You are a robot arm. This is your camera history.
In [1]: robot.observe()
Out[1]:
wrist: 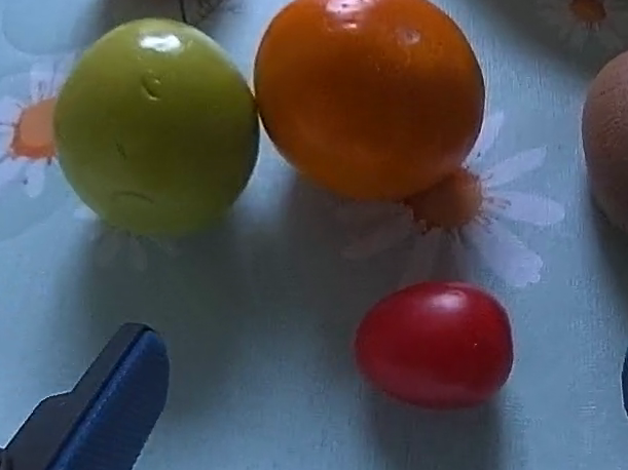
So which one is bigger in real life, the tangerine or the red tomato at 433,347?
the tangerine
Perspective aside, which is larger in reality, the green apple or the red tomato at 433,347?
the green apple
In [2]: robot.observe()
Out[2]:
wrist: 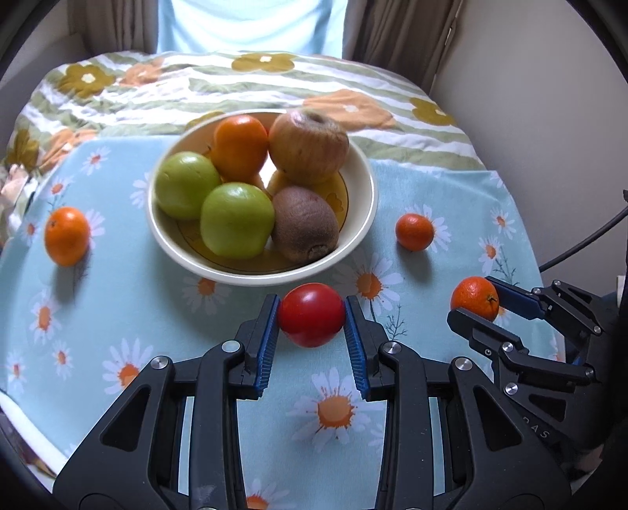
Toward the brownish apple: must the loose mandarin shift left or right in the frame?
left
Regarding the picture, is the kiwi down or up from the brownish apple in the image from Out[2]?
down
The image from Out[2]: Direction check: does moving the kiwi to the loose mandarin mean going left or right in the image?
right
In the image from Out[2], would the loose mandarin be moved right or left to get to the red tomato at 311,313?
left
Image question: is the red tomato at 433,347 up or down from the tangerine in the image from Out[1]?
down
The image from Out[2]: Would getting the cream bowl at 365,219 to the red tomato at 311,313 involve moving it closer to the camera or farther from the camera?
closer
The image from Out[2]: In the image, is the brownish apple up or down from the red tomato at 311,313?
up
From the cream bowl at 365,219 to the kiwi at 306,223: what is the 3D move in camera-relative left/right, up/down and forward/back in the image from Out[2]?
left: 1.7 inches, down: 0.2 inches, back: 0.8 inches
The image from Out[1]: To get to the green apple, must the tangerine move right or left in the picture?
left
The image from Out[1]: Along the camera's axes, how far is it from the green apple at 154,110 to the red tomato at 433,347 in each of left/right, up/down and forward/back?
right: 2.4 inches, down: 2.0 inches, back: 0.2 inches
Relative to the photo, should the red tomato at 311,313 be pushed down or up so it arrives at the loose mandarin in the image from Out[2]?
up
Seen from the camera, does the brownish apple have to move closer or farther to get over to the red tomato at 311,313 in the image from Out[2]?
closer
